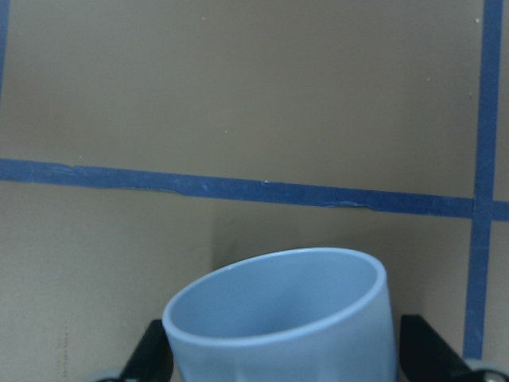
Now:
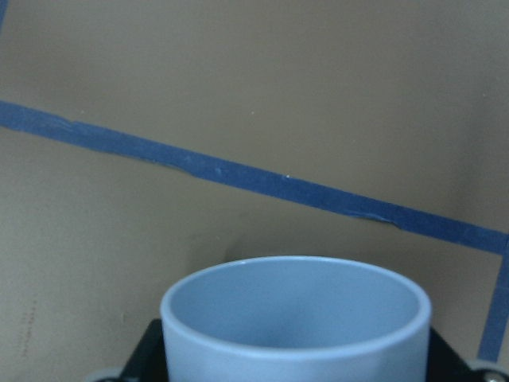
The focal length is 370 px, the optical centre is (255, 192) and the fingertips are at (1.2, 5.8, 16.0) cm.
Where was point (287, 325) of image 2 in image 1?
[287, 312]
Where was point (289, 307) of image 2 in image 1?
[286, 296]
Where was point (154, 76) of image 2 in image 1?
[136, 114]
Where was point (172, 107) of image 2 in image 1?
[156, 138]
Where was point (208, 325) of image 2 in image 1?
[214, 326]
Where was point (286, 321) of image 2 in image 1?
[285, 308]
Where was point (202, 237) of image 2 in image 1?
[201, 247]
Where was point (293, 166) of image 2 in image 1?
[269, 172]
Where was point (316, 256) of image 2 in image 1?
[300, 248]
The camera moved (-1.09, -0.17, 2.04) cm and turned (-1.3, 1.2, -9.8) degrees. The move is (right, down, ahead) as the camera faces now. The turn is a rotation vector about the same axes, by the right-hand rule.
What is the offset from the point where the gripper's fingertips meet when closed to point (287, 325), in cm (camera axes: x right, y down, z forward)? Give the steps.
Match in image 1: (287, 312)
Lens distortion: small
Without the rotation = (287, 312) rotated by (1.3, -1.2, 9.8) degrees = (259, 306)
Disparity in x = 259 - 287 = -28 px
Pixels from centre = 259 - 255 = 4 px
Depth = (focal length × move right - pixels from centre × move ahead) / disparity = (370 × (-1.09) - 4 × 2.04) / (-28) = (-403.3 - 8.16) / (-28) = -411.46 / (-28) = 14.7 cm
Right of the camera = (x - centre x) × depth / focal length = (287 - 255) × 14.7 / 370 = 1.3 cm
Down from the camera = (y - centre y) × depth / focal length = (325 - 192) × 14.7 / 370 = 5.3 cm
From the fingertips = (right, down, depth) - fingertips = (1.3, 5.3, 14.7) - (1.2, 5.8, 16.0) = (0.1, -0.5, -1.3) cm
Between the fingers? yes
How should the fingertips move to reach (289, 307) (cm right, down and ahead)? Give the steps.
Match in image 1: (286, 296)
Lens distortion: small
Without the rotation = (286, 296) rotated by (1.3, -1.2, 9.8) degrees = (261, 290)
Disparity in x = 261 - 289 = -28 px
Pixels from centre = 261 - 255 = 6 px
Depth = (focal length × move right - pixels from centre × move ahead) / disparity = (370 × (-1.09) - 6 × 2.04) / (-28) = (-403.3 - 12.24) / (-28) = -415.54 / (-28) = 14.8 cm
Right of the camera = (x - centre x) × depth / focal length = (289 - 255) × 14.8 / 370 = 1.4 cm
Down from the camera = (y - centre y) × depth / focal length = (307 - 192) × 14.8 / 370 = 4.6 cm
From the fingertips = (right, down, depth) - fingertips = (1.4, 4.6, 14.8) - (1.2, 5.8, 16.0) = (0.2, -1.2, -1.2) cm
Between the fingers? maybe
